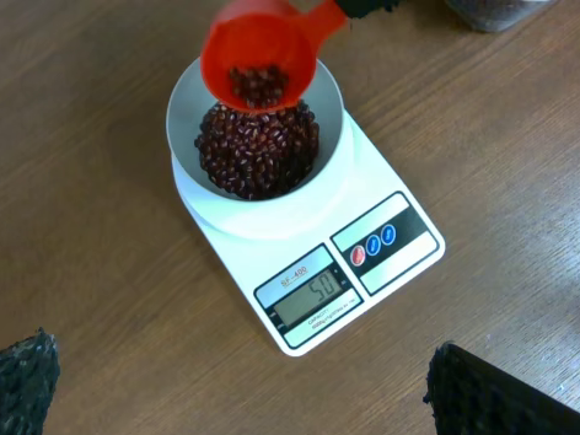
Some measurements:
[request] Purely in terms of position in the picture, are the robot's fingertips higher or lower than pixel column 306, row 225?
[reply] lower
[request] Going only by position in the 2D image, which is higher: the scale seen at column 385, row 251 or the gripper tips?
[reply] the scale seen at column 385, row 251
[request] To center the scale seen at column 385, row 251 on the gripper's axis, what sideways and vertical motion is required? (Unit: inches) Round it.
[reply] right: 4, then down: 3
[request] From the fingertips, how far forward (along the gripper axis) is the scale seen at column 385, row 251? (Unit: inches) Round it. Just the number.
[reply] 8
